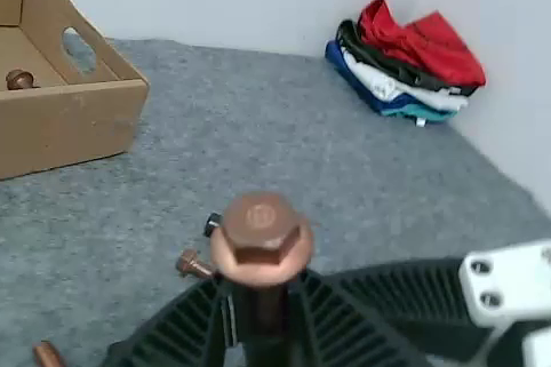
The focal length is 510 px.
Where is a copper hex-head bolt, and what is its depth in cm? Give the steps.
Location: (263, 239)
Opposite edges: (226, 210), (294, 275)
Size in the image = √((294 - 226)² + (275 - 210)²) = 94 px
Actual size ≈ 2.0 cm
Depth = focal length · actual size / size in the image = 510 · 2.0 / 94 = 10.9 cm
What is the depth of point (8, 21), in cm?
45.9
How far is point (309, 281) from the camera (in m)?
0.11
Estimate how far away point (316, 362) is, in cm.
9.4
